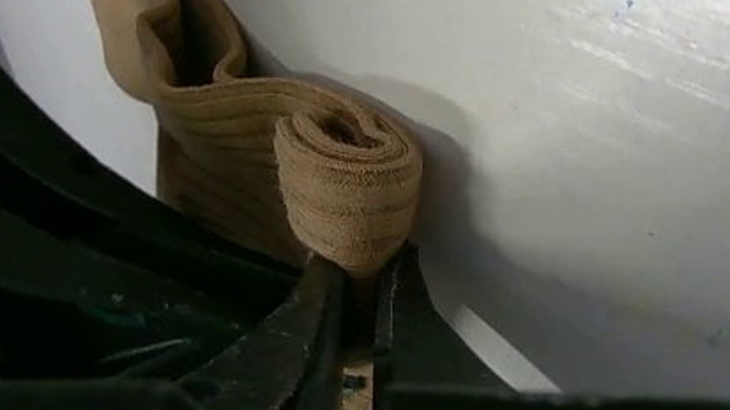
**Question:** Is the brown sock at (283, 167) located at the right of the gripper, in this picture?
**Answer:** no

**Question:** If I'm looking through this camera, how far away is the brown sock at (283, 167)? Answer in centimeters.
**Answer:** 13.9 centimeters

